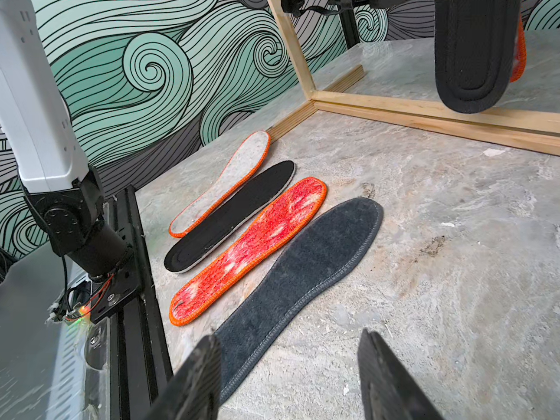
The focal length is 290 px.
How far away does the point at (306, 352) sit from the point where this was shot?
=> about 24.8 centimetres
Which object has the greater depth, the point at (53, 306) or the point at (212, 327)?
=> the point at (53, 306)
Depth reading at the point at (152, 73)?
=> about 68.8 centimetres
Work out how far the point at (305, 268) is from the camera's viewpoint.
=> about 30.3 centimetres
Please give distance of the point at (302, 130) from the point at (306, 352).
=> about 42.3 centimetres
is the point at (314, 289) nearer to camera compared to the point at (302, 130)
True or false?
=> true
